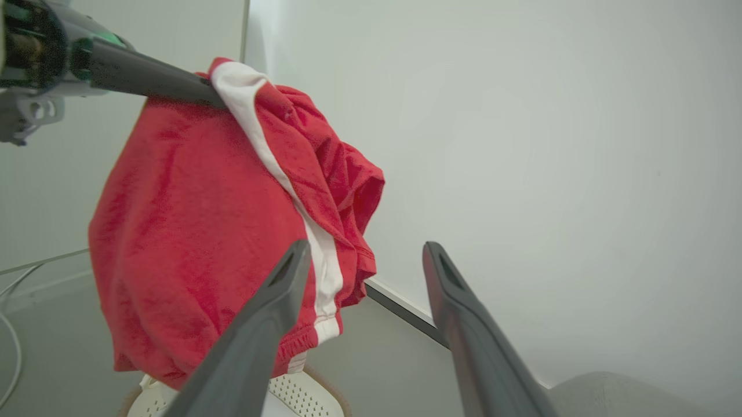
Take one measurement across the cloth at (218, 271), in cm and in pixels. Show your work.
Real size ≈ 18.5 cm
Edges: (165, 382), (305, 95)
Size in the image = √((305 - 165)² + (382 - 95)²) = 319 px
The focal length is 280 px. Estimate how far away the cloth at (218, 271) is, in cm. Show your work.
Depth = focal length · real size / size in the image = 280 · 18.5 / 319 = 16.2 cm
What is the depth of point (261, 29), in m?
0.928
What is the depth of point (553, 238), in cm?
59.0
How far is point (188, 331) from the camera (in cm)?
14.6
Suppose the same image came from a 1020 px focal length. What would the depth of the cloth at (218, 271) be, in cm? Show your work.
Depth = focal length · real size / size in the image = 1020 · 18.5 / 319 = 59.2 cm
